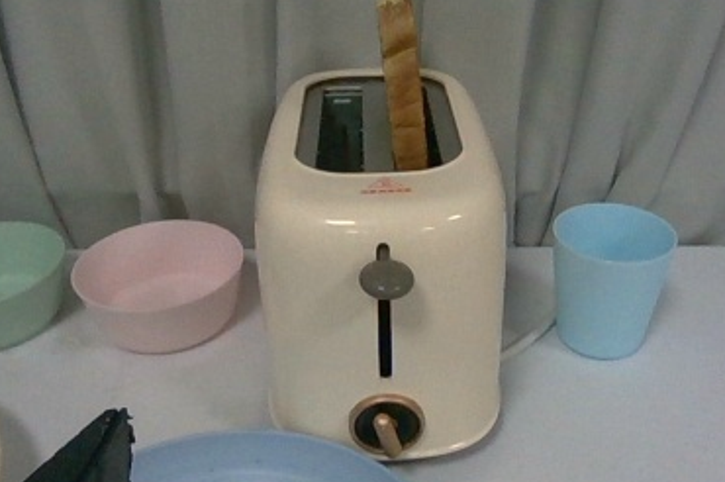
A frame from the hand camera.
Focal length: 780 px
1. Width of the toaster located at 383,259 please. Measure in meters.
My estimate is 0.122 m.
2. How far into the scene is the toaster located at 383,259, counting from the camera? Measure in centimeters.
I'd estimate 35.8 cm.
